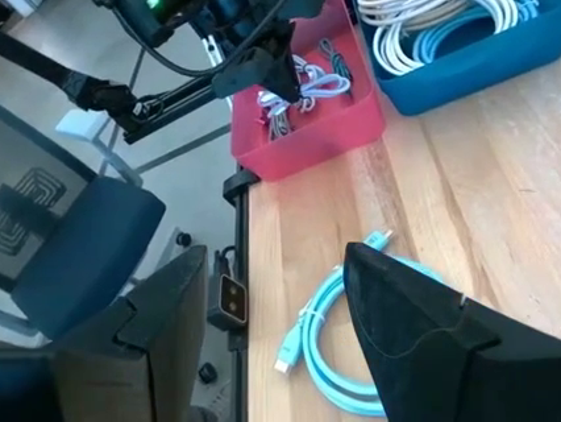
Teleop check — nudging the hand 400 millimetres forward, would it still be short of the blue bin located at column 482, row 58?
no

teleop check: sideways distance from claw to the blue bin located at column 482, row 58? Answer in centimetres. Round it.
right: 24 centimetres

